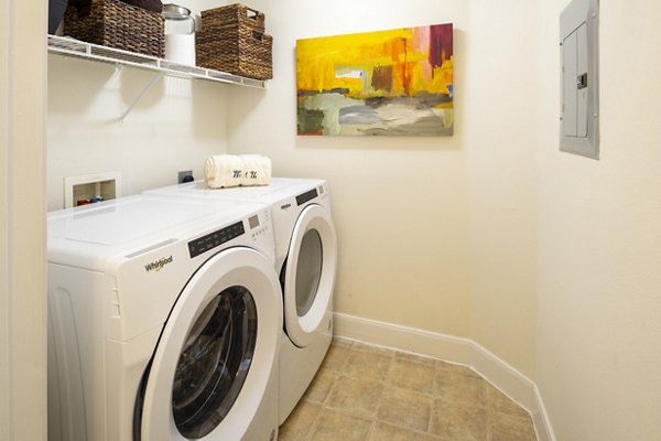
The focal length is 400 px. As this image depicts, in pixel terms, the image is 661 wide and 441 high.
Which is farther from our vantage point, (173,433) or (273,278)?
(273,278)

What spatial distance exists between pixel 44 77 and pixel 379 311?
1873 millimetres

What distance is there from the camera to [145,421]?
84cm

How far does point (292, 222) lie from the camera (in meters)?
1.56

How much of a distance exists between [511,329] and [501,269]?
10.4 inches

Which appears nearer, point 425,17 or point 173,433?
point 173,433

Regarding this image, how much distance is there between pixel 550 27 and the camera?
4.61 ft

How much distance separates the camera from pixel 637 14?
761 mm

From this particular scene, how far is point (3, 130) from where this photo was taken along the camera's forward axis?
0.55m

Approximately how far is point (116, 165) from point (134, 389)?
116 cm

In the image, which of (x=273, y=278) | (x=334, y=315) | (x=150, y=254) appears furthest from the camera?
(x=334, y=315)

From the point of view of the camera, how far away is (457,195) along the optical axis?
1.94 metres

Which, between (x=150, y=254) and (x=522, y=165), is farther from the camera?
(x=522, y=165)

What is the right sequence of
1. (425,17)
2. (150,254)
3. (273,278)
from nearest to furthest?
(150,254) < (273,278) < (425,17)

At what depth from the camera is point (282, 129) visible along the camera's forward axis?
227cm

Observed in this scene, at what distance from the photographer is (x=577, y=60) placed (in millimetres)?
1085

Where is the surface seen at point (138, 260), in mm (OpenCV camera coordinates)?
(-402, 84, 833)

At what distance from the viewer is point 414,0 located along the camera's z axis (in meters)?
1.92

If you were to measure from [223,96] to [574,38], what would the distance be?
1821mm

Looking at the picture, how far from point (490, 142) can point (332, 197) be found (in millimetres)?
858

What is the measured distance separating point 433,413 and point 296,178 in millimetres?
1351

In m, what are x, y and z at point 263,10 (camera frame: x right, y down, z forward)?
(-0.37, -1.18, 2.24)

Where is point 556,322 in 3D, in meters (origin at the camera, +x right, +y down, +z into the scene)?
(0.75, 0.34, 1.32)
